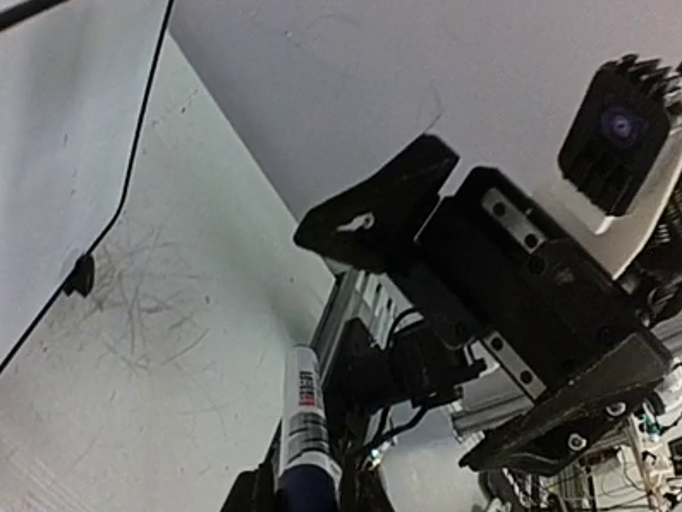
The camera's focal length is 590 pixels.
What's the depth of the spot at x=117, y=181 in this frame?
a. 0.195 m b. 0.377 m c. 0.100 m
b. 0.377 m
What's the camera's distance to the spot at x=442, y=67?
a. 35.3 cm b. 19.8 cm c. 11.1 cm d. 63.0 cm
d. 63.0 cm
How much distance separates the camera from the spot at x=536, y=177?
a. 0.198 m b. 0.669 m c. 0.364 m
b. 0.669 m
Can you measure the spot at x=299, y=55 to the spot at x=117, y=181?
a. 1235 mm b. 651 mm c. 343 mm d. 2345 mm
c. 343 mm
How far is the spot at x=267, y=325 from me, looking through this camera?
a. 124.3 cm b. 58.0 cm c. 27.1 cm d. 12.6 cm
b. 58.0 cm
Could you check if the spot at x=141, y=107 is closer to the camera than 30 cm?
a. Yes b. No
b. No
